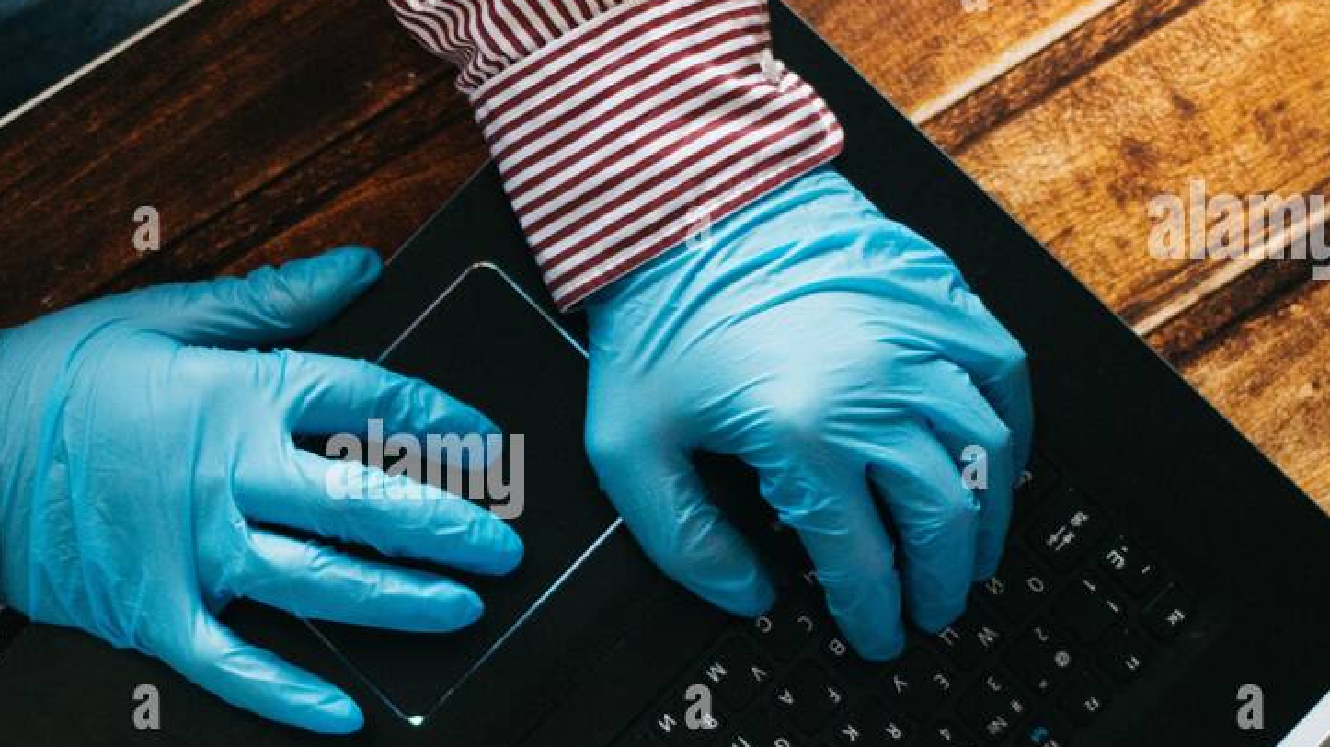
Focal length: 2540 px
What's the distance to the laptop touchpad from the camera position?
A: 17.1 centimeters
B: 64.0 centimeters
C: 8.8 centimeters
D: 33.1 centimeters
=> B
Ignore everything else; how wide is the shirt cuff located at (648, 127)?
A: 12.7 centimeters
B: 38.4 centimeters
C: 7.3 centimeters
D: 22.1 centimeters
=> C
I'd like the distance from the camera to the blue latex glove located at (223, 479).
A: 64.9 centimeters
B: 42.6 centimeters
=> A
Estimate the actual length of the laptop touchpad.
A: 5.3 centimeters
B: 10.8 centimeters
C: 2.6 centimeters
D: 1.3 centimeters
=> B
